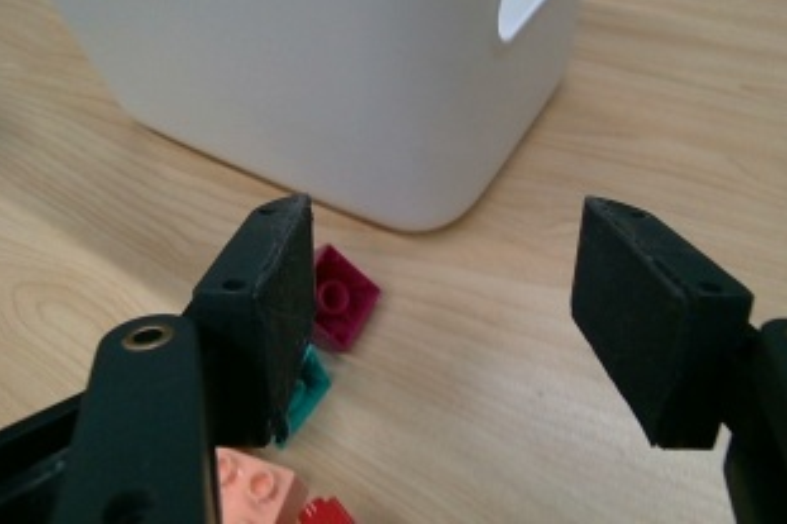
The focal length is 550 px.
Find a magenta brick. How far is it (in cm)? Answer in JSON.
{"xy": [340, 294], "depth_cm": 22.7}
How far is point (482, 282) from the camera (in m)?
0.242
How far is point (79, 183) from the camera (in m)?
0.321
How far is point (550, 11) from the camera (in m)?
0.238
